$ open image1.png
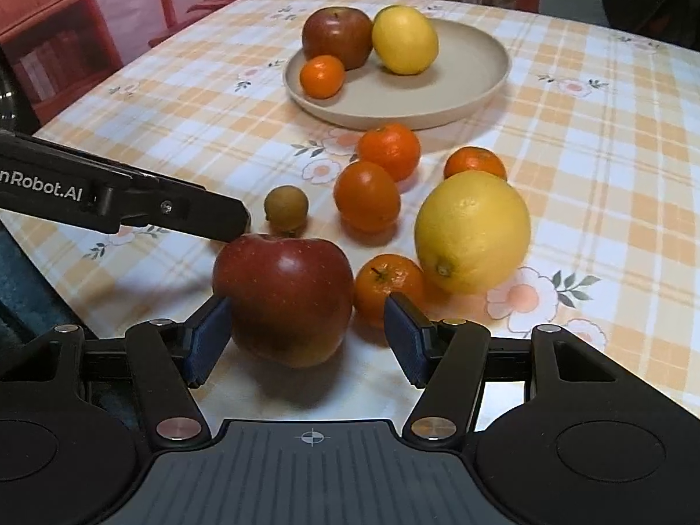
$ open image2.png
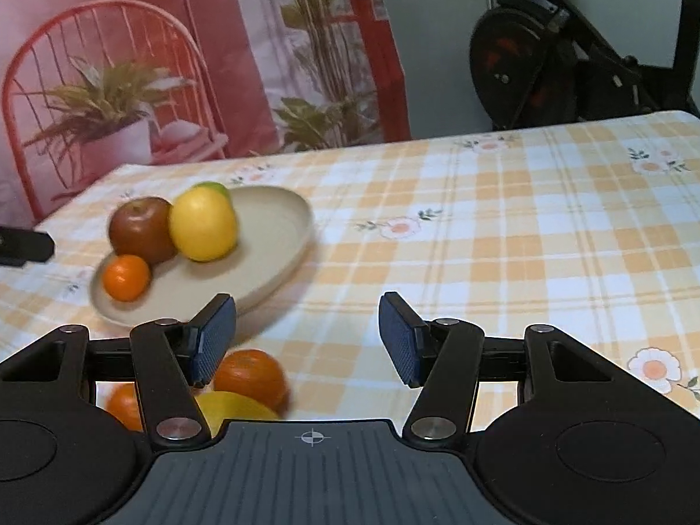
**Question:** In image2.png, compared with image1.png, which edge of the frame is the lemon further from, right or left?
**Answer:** right

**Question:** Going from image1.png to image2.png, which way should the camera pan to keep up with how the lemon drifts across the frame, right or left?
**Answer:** left

